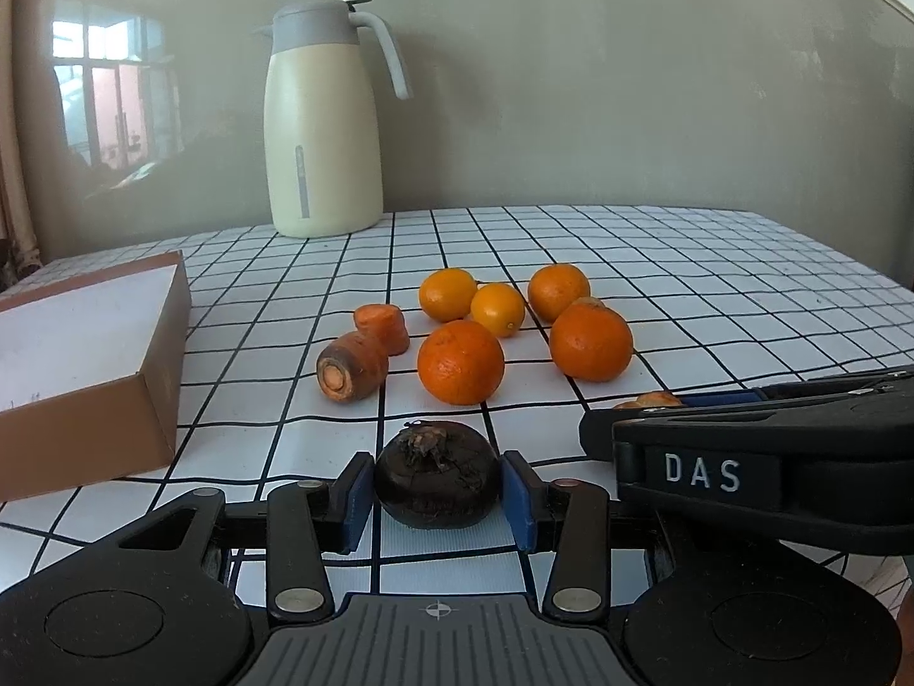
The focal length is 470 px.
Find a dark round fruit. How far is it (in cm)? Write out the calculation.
Position in the image: (437, 473)
Endpoints: (437, 421), (437, 528)
Size in pixels = 528 - 421 = 107 px
Actual size ~ 3.2 cm
Distance = focal length * actual size / size in pixels = 470 * 3.2 / 107 = 14.1 cm
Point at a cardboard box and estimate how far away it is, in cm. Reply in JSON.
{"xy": [57, 382], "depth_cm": 23.6}
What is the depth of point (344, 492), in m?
0.11
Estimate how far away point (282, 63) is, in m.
0.41
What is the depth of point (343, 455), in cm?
18.8
